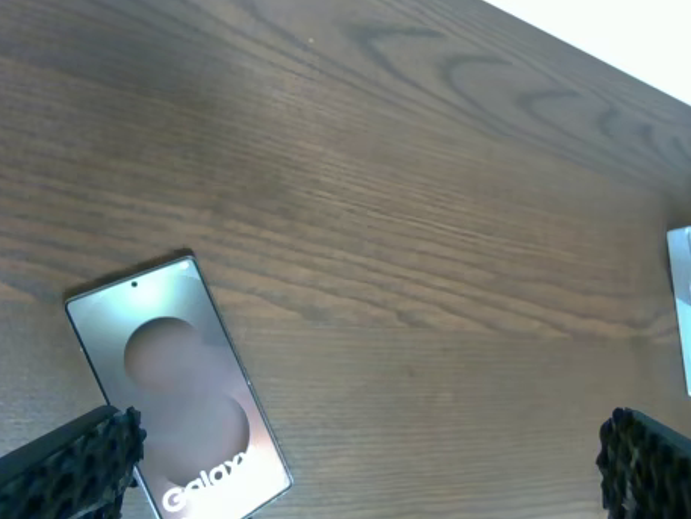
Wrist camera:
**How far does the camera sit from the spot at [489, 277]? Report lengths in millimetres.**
444

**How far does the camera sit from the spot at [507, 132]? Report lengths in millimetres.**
495

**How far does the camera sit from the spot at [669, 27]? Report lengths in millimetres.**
549

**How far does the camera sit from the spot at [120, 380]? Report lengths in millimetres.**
285

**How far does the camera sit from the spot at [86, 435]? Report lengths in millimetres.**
85

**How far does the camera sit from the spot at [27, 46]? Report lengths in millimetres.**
304

